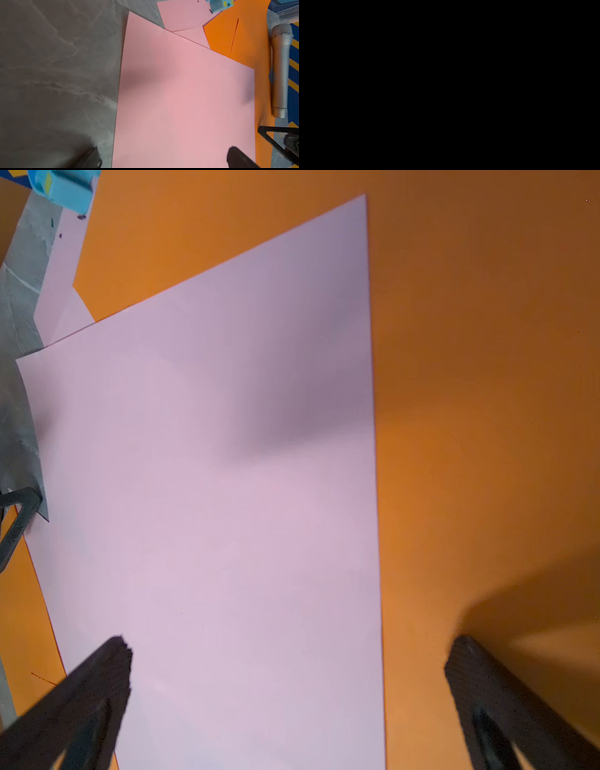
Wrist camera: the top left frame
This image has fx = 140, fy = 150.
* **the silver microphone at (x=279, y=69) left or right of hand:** Right.
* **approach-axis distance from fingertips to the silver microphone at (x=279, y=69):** 0.275m.
